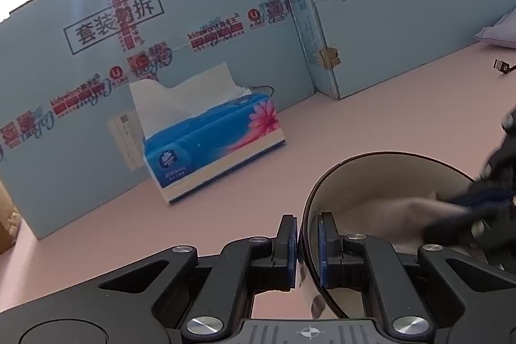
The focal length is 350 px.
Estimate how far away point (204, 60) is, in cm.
44.8
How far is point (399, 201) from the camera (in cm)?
18.2
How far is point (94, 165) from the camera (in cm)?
39.8
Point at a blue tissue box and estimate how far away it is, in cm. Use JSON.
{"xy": [200, 147], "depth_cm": 36.2}
